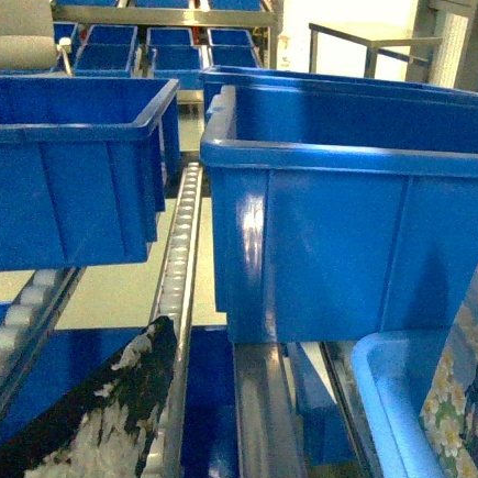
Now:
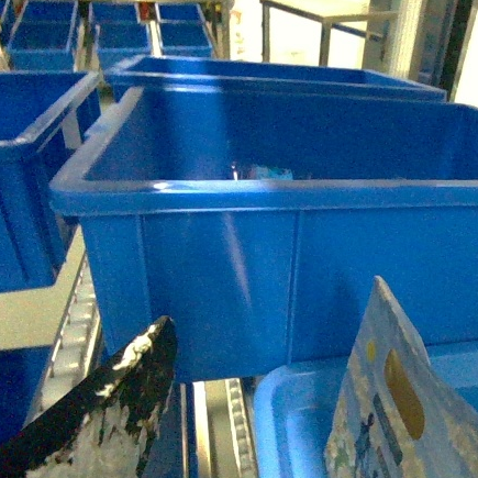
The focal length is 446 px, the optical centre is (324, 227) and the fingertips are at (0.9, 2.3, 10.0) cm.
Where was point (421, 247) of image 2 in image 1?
out of view
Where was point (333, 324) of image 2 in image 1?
[426, 294]
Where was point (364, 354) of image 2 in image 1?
[477, 304]
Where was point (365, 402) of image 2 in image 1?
out of view
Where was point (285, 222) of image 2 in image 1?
[394, 186]
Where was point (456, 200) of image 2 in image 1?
out of view
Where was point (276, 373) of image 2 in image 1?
[369, 338]
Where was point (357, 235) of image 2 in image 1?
[457, 204]
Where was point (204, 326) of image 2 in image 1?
[311, 285]
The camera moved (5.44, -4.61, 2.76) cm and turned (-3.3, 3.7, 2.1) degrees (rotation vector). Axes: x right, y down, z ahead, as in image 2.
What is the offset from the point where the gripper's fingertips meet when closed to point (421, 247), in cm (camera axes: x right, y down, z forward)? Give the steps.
In image 1: out of view, so can't triangulate
Depth ≈ 33.3 cm
Right of the camera = (x - centre x) × depth / focal length = (421 - 324) × 33.3 / 446 = 7.2 cm
Down from the camera = (y - centre y) × depth / focal length = (247 - 227) × 33.3 / 446 = 1.5 cm
Offset = (right, down, depth) - fingertips = (7.2, 1.5, 33.3) - (0.9, 2.3, 10.0) = (6.3, -0.8, 23.3) cm
Is that point where the fingertips would close? no
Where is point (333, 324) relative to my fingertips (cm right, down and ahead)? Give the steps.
In image 1: (426, 294)
Lens distortion: small
Corrected for the turn = (426, 294) rotated by (3.3, -3.7, -2.1) degrees = (397, 264)
Parallax in x = 397 - 333 = 64 px
Pixels from centre = 397 - 324 = 73 px
Depth = (focal length × move right - pixels from centre × move ahead) / parallax = (446 × 5.44 - 73 × 2.76) / 64 = (2426.24 - 201.48) / 64 = 2224.76 / 64 = 34.8 cm
Right of the camera = (x - centre x) × depth / focal length = (333 - 324) × 34.8 / 446 = 0.7 cm
Down from the camera = (y - centre y) × depth / focal length = (324 - 227) × 34.8 / 446 = 7.6 cm
Offset = (right, down, depth) - fingertips = (0.7, 7.6, 34.8) - (0.9, 2.3, 10.0) = (-0.2, 5.3, 24.8) cm
Is that point where the fingertips would close? no
